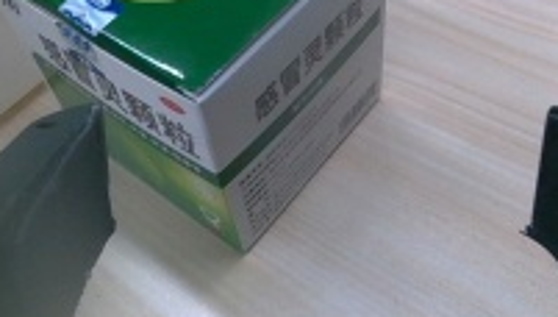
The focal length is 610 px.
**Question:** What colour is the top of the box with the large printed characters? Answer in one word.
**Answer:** Green

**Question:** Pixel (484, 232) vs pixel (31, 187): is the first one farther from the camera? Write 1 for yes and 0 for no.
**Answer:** 1

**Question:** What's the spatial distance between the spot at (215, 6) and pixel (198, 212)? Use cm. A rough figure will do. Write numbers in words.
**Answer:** seven centimetres

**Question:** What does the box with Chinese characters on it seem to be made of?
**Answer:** It seems to be made of thin printed cardboard.

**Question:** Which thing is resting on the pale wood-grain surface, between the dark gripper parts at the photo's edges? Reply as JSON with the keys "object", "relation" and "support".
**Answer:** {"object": "printed box", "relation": "on", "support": "pale wood-grain surface"}

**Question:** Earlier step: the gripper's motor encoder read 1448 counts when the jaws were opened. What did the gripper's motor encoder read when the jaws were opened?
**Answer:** The encoder read 1448 counts when the jaws were opened.

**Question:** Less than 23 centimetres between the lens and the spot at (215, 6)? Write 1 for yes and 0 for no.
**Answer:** 1

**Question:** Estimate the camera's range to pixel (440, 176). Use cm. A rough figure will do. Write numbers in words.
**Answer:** nineteen centimetres

